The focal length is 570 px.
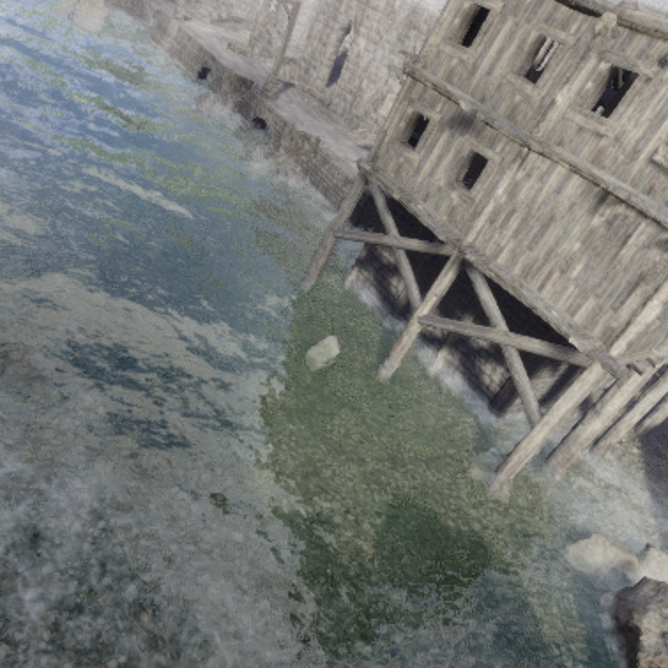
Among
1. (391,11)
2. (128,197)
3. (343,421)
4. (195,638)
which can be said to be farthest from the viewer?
(391,11)

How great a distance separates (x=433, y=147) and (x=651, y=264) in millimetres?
6667

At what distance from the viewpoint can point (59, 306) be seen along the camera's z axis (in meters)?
14.3

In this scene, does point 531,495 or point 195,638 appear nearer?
point 195,638

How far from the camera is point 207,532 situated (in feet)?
34.3

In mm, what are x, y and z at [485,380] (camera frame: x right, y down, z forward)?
(4504, 1518, 17830)

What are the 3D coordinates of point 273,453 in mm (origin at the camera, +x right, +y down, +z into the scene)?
(-1481, 2856, 13085)

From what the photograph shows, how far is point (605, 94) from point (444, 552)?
18055 millimetres

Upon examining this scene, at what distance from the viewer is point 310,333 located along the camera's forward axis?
18.3m

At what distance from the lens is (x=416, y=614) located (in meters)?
10.9

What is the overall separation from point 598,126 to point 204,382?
1061 cm

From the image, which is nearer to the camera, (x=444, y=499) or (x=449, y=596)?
(x=449, y=596)

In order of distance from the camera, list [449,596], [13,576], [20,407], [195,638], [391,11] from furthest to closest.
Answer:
[391,11] > [449,596] > [20,407] > [195,638] > [13,576]

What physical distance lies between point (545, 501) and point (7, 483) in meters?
13.1

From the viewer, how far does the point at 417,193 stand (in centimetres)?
1698

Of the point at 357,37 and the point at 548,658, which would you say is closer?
the point at 548,658

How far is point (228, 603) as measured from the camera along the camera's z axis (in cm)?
941

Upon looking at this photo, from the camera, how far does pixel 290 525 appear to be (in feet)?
37.8

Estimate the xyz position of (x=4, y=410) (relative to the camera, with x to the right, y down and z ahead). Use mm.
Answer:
(-6630, 1548, 10578)

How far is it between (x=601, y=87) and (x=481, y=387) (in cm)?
830

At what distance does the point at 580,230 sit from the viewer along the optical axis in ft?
44.8

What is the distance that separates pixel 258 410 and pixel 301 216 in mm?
13635

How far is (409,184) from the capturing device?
1722cm
